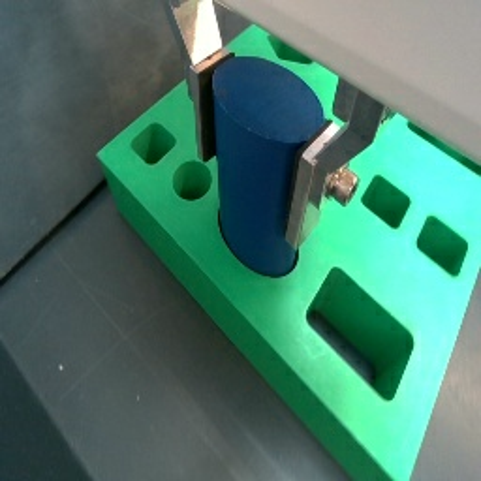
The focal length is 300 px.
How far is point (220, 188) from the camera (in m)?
0.149
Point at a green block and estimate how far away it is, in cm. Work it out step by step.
Position in the image: (357, 339)
Edges: (229, 335), (441, 149)
Size in pixels = √((441 - 229)² + (335 - 149)²) = 282 px
Real size ≈ 18.8 cm
Depth = focal length × real size / size in pixels = 300 × 18.8 / 282 = 20.0 cm
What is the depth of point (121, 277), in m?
0.223
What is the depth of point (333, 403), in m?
0.145
